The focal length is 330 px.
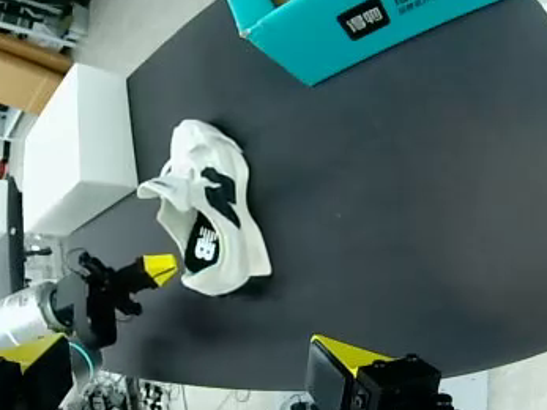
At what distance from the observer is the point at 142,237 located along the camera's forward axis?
63.5 centimetres

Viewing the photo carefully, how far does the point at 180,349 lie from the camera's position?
21.69 inches

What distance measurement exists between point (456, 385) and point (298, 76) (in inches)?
39.94

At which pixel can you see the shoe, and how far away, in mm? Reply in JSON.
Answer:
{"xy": [205, 208], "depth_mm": 424}

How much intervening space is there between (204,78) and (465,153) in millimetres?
458

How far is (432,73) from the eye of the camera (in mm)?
368

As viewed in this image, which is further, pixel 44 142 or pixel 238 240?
pixel 44 142

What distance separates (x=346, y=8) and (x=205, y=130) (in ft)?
0.926

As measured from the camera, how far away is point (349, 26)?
345 millimetres

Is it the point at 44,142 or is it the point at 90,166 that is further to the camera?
the point at 44,142

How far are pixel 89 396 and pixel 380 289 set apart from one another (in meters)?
2.357

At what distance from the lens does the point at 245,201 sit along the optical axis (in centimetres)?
48.7

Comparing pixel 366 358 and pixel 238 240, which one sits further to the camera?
pixel 238 240

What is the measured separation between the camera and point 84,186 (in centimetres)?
56.6

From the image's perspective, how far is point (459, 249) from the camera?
0.340 metres

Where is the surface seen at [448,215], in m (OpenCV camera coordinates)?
(0.207, 0.009, 0.352)

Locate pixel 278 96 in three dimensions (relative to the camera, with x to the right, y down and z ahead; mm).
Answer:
(12, -163, 492)

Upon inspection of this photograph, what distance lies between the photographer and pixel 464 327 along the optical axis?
324 millimetres
